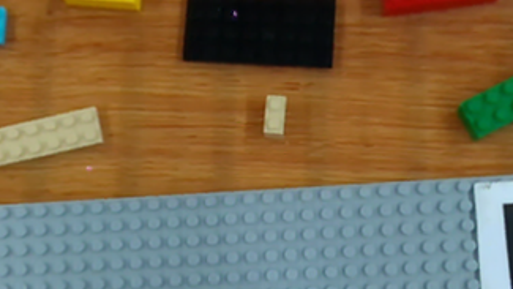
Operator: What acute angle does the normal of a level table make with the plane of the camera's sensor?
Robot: 77 degrees
